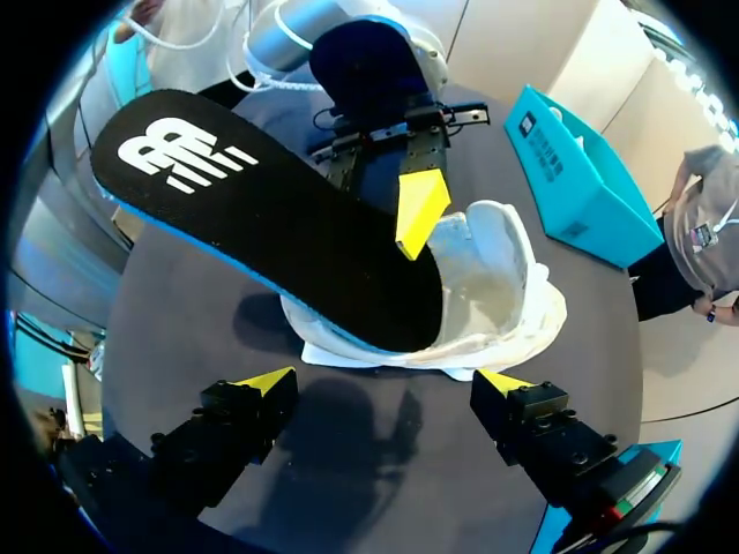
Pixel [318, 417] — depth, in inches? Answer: 7.6 inches
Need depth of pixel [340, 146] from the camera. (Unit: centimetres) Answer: 14.6 centimetres
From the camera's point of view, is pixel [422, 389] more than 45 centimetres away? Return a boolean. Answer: false
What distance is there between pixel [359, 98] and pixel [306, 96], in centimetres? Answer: 42.3 centimetres
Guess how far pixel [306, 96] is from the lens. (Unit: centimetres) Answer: 39.7 centimetres
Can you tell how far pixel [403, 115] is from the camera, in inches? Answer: 5.0 inches
